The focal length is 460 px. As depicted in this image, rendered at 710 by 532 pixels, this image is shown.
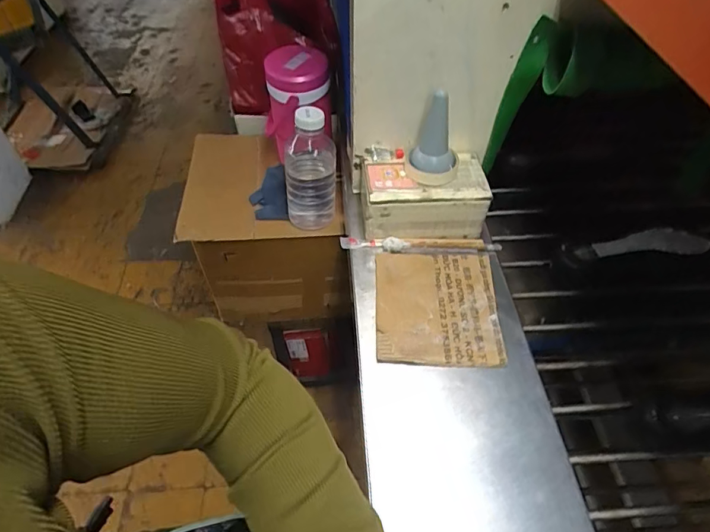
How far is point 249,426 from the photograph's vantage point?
293mm

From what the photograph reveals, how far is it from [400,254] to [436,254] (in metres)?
0.060

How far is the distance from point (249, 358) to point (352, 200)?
580 millimetres

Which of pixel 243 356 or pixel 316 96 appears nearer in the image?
pixel 243 356

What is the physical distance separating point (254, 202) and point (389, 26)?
1.523 ft

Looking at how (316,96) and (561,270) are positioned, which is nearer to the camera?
(561,270)

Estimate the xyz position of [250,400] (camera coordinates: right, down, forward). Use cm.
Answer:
(-6.9, 8.8, 30.0)

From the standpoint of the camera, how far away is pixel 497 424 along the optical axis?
22.21 inches

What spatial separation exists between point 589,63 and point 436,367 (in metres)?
0.452

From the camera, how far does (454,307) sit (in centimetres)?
66.9

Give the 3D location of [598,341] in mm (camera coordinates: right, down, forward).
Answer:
(411, 127, 769)

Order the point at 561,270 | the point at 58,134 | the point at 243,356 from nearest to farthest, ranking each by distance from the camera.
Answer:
the point at 243,356 → the point at 561,270 → the point at 58,134

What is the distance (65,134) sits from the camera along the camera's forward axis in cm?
215.9

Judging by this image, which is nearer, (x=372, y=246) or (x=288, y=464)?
(x=288, y=464)

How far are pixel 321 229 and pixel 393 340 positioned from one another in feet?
1.109

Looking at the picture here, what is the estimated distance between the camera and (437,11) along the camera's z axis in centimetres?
61.4

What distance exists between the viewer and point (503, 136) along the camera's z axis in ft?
2.612

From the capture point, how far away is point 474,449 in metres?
0.545

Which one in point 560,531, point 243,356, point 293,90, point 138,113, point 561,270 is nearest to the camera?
point 243,356

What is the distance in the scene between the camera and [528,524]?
0.492 metres

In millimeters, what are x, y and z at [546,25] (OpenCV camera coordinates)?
(265, -334, 633)

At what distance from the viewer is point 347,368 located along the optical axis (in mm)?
1352

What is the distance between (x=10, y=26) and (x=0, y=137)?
0.447 m
